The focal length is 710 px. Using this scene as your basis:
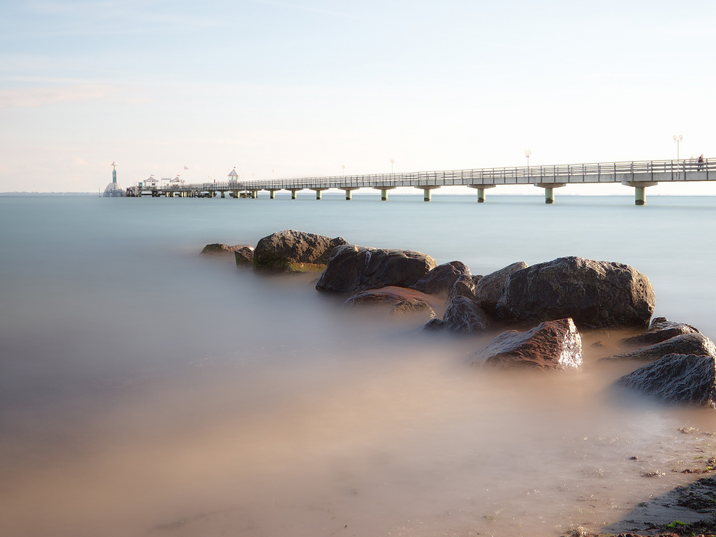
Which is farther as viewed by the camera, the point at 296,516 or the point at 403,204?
the point at 403,204

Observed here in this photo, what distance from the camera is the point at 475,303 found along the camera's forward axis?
9.83 metres

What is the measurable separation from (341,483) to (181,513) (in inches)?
38.5

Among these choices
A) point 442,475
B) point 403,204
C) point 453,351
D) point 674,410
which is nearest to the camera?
point 442,475

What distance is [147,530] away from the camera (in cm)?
436

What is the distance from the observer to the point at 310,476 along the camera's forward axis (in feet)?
16.5

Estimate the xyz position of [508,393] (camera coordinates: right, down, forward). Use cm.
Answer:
(143, 119, 659)

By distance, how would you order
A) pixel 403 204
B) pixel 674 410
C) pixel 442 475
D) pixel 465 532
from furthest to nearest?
pixel 403 204 → pixel 674 410 → pixel 442 475 → pixel 465 532

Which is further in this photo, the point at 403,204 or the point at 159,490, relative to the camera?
the point at 403,204

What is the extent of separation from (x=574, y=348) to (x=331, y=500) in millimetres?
3813

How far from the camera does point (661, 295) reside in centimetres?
1395

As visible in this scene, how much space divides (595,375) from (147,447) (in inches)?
163

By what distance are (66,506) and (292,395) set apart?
115 inches

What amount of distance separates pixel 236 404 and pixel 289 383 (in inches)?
36.3

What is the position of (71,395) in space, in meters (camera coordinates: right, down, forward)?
(-2.86, 1.30, 7.94)

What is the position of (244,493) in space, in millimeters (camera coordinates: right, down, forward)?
(-700, 1451, 4789)

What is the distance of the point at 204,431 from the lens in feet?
20.9

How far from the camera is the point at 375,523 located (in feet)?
13.5

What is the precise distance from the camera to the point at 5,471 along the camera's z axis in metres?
5.71

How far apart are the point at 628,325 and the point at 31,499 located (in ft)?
22.7

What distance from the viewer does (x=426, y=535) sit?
386 cm

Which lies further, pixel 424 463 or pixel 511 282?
pixel 511 282

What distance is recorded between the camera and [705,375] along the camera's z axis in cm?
584
